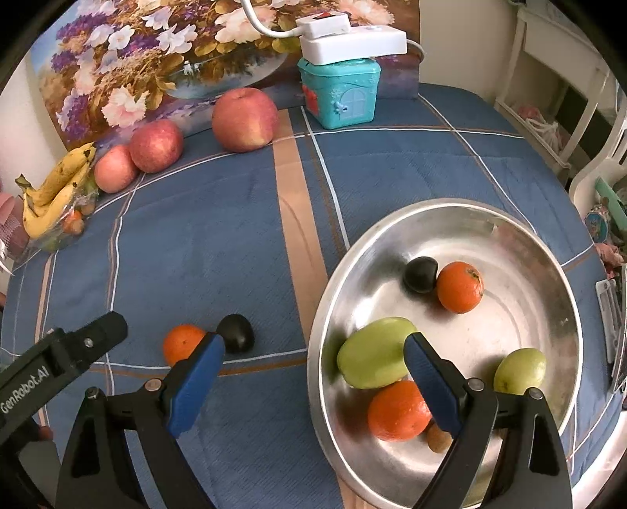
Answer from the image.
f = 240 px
Give me the direct distance from the spot at pixel (254,367) to the spot at pixel (394,187). Give it in mm. Leave out the unit. 185
So how far is the spot at pixel (455,282) from the spot at pixel (446,219)? Give it in mm. Leave out the unit. 54
Less than 430 millimeters from the camera: is that where the spot at pixel (394,187) is? Yep
Determine whether the spot at pixel (312,344) is located at a distance greater than 60 millimeters from the camera. Yep
What's the as-the-crow-flies distance from the spot at pixel (312,344) to the spot at pixel (430,405)? Give it in mm. Leave out the unit. 71
